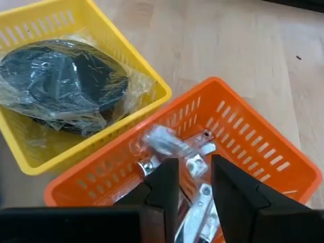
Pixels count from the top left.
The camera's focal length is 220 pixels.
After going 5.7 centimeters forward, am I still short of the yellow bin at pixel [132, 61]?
yes
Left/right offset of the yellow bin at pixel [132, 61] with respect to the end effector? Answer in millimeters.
left 46 millimeters
